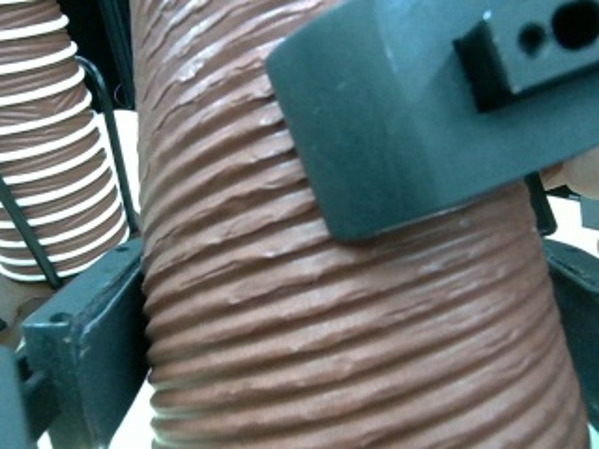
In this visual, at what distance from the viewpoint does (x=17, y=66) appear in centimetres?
19.7

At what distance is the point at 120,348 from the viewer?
0.072 m

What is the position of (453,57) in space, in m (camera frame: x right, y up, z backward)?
(0.016, 0.017, -0.041)

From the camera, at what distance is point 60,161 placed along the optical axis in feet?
0.750

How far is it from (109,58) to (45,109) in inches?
48.23

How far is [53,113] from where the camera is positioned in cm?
21.8

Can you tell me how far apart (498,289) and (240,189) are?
3.6 cm

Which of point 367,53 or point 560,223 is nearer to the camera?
point 367,53

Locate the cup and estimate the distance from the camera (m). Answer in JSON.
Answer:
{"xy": [332, 281], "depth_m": 0.049}

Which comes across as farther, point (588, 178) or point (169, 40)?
point (588, 178)

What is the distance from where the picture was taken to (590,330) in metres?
0.067

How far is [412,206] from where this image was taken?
4.2 centimetres

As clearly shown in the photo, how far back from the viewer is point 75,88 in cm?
23.1

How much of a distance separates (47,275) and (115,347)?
0.218 metres

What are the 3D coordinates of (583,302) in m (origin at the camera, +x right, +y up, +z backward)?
(0.048, -0.013, -0.067)

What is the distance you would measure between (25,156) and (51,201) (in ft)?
0.096

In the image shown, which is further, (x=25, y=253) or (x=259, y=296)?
(x=25, y=253)

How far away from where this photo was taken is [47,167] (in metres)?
0.225
